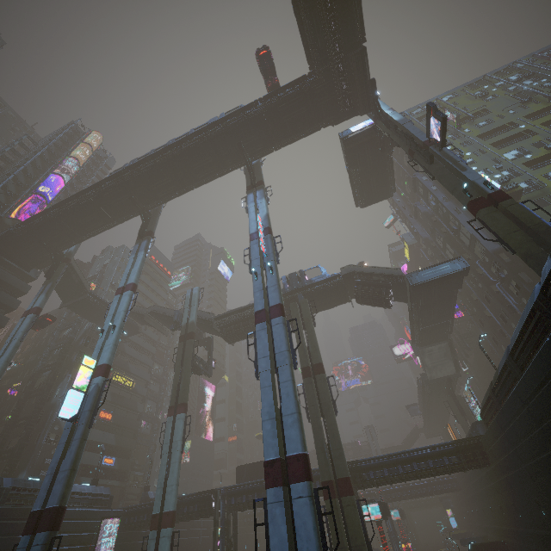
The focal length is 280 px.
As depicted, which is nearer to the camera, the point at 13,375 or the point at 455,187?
the point at 455,187

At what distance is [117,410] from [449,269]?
5450cm

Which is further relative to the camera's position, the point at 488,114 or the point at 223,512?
the point at 488,114

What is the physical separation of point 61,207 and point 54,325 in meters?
30.0

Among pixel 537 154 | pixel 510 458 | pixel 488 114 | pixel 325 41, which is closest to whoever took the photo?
pixel 510 458

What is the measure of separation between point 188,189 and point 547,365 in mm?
37175

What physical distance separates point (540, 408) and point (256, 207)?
1015 inches

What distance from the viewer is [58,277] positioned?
123 ft

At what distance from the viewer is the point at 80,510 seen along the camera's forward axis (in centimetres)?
2841

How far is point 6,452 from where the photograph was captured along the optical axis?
35969 mm

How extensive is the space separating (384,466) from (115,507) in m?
43.1

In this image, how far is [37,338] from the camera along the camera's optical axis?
53.2m

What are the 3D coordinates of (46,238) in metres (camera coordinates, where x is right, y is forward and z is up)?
(-32.25, 38.72, 5.14)

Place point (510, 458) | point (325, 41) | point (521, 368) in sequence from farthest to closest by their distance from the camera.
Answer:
point (325, 41), point (510, 458), point (521, 368)

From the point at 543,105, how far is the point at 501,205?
118ft

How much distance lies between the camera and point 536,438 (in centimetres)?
1434

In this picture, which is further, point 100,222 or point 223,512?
point 100,222

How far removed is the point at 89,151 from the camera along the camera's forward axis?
6525cm

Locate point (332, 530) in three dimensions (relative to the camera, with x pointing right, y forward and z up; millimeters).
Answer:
(3900, 18766, -17388)

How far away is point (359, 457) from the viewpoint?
236 feet

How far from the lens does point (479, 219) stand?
57.6ft

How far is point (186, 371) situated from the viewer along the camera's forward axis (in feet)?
107

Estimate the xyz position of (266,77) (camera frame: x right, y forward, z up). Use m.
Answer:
(-1.06, 32.44, 23.37)
